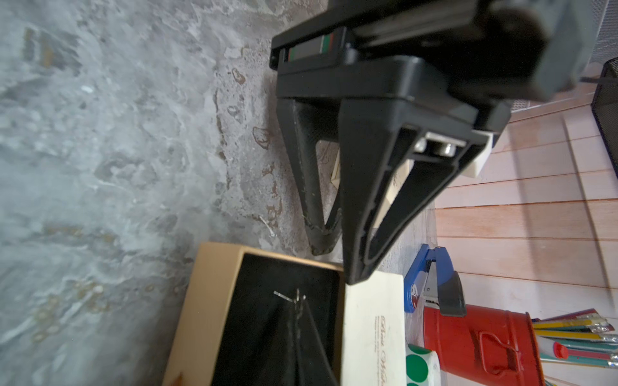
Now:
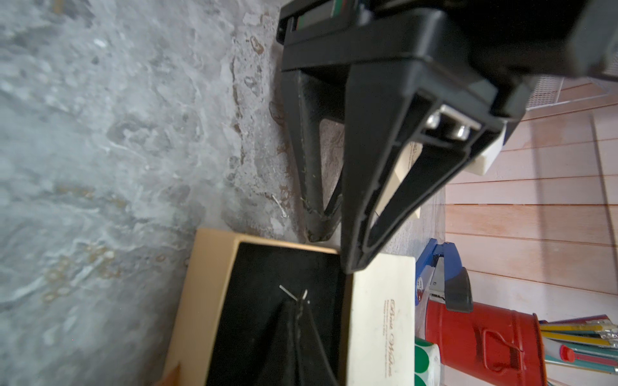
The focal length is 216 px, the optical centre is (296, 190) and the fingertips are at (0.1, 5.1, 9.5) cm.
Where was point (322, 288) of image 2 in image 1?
[315, 304]
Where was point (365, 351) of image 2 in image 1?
[358, 367]
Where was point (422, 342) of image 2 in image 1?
[421, 350]
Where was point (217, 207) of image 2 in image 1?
[204, 233]
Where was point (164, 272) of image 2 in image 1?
[154, 301]
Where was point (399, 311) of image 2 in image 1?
[390, 328]
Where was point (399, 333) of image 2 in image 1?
[390, 350]
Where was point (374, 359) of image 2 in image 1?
[367, 375]
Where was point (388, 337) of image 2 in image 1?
[379, 354]
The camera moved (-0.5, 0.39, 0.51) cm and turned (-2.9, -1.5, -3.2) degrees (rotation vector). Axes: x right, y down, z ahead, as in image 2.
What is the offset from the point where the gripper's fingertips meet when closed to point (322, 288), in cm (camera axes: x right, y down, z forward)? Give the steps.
In image 1: (315, 304)
Lens distortion: small
Without the rotation = (315, 304) rotated by (2.9, 1.5, 3.2) degrees = (314, 292)
Parallax in x = 314 - 322 = -8 px, too small to triangulate
Estimated depth ≈ 11.0 cm
Right of the camera ≈ 1.3 cm
Down from the camera ≈ 4.7 cm
Offset = (right, down, depth) - fingertips = (1.3, 4.7, 11.0) - (0.1, 5.1, 9.5) = (1.2, -0.4, 1.5) cm
Between the fingers? no
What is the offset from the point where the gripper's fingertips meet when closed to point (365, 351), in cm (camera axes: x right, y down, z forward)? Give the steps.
In image 1: (358, 367)
Lens distortion: small, but non-square pixels can throw off triangulation
Estimated depth ≈ 11.1 cm
Right of the camera ≈ 3.5 cm
Down from the camera ≈ 7.7 cm
Offset = (right, down, depth) - fingertips = (3.5, 7.7, 11.1) - (0.1, 5.1, 9.5) = (3.4, 2.6, 1.6) cm
Between the fingers? no
